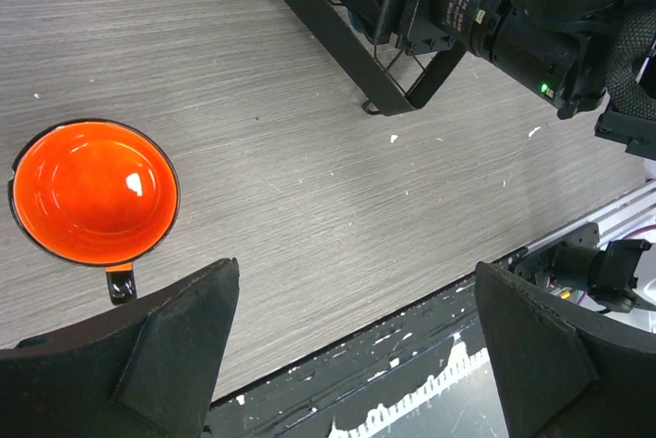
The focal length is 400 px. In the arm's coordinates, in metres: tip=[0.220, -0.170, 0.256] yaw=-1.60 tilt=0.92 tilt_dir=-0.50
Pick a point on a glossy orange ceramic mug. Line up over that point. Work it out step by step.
Glossy orange ceramic mug: at (95, 182)
Where the gripper would land: (221, 218)
Offset right in the picture ≈ -0.093 m
Offset up in the picture ≈ 0.032 m
Picture right, in the arm's axes = (cos(yaw), sin(yaw)) = (cos(-1.60), sin(-1.60)) = (-0.029, -1.000)
Picture up, in the arm's axes = (-sin(yaw), cos(yaw)) = (1.000, -0.029)
Move = offset right × picture right + offset up × picture up = -0.093 × (-0.029, -1.000) + 0.032 × (1.000, -0.029) = (0.035, 0.092) m
Goal = tip + move = (0.220, -0.170) + (0.035, 0.092) = (0.255, -0.078) m
Distance to move = √(0.035² + 0.092²) = 0.098 m
Lined up to begin with (within 0.02 m)? 0.098 ≥ 0.02, so no
